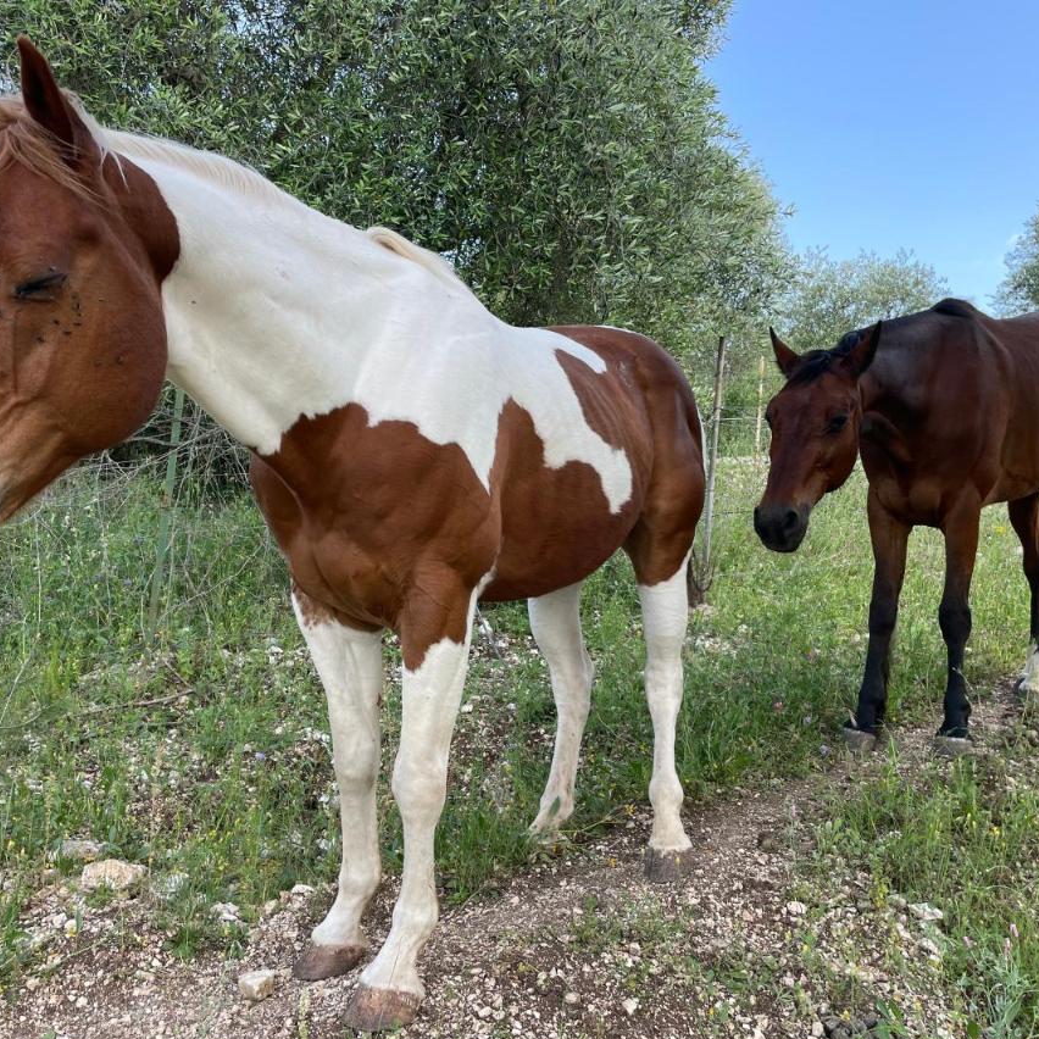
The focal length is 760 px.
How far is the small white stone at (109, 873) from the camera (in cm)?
265.8
